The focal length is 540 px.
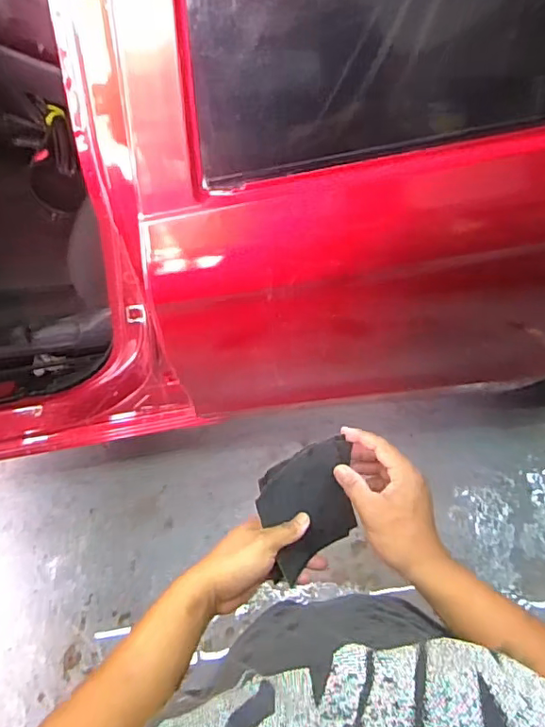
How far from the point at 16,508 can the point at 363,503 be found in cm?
142.3

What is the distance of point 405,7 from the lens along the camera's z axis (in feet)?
2.309

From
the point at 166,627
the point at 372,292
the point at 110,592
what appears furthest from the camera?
the point at 372,292

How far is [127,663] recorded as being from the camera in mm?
479

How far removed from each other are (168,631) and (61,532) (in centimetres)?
122.9

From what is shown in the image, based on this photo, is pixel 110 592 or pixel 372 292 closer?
pixel 110 592

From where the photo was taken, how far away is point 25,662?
4.833 ft

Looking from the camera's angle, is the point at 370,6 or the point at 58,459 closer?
the point at 370,6

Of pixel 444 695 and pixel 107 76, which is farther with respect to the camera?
pixel 107 76

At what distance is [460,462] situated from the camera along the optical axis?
155.1cm

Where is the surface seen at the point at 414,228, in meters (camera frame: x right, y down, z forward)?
(0.455, -0.434, 1.732)

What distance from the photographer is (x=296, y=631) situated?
1.455ft

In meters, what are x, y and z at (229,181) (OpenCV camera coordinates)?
(-0.059, -0.248, 0.738)

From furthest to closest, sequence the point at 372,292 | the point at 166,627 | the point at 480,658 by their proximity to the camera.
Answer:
the point at 372,292, the point at 166,627, the point at 480,658

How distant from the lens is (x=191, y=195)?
0.726m

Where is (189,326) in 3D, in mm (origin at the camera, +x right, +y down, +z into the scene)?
(-246, -111, 1607)

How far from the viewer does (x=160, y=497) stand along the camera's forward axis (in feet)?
5.327

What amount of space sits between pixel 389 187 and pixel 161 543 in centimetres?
127.9

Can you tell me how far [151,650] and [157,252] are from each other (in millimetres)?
1146

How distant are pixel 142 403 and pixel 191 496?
1.429 feet

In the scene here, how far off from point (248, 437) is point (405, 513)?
1217 mm

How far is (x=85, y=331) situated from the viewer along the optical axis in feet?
4.247

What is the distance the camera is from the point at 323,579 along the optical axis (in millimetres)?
1509
